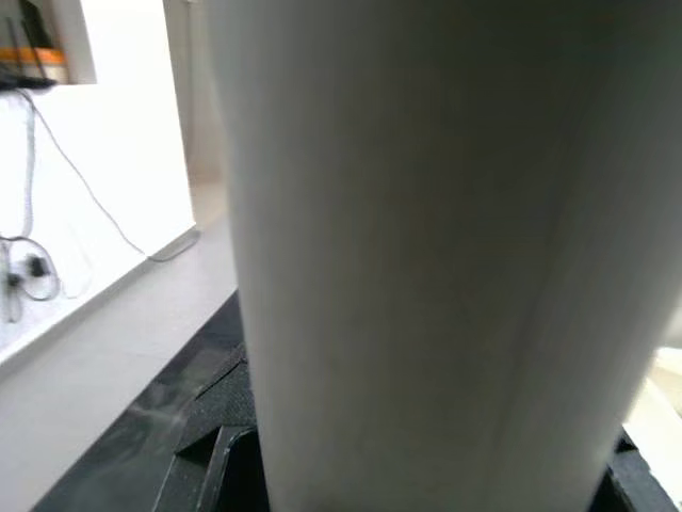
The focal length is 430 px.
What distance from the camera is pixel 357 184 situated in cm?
5.4

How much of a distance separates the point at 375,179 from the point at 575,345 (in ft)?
0.114

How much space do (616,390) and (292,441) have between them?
0.049m

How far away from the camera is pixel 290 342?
0.208 feet

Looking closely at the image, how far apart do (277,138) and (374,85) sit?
0.046 ft

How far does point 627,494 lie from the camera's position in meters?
0.065

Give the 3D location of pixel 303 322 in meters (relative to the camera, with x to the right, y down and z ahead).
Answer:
(-0.005, 0.010, 0.060)

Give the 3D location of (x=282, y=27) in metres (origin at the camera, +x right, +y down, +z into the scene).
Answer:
(-0.008, -0.030, 0.057)

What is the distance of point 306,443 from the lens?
6.8 cm

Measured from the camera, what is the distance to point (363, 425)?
64mm

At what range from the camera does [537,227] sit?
5.4 cm

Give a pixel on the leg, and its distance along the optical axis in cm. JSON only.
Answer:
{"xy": [426, 256], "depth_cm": 5.4}

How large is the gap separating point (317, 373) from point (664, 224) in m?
0.054

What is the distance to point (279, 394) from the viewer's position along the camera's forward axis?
6.8 cm

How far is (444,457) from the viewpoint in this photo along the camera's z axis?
2.48 inches
